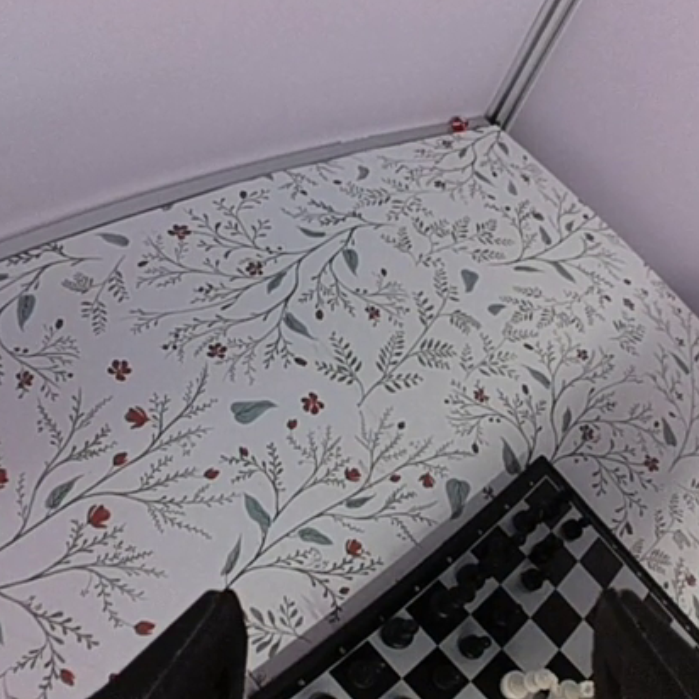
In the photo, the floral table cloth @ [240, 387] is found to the left of the gripper.
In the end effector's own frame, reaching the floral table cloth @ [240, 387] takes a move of 12.7 cm left, 12.1 cm down and 27.9 cm forward.
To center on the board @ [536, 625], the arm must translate right.
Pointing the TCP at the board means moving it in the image down.
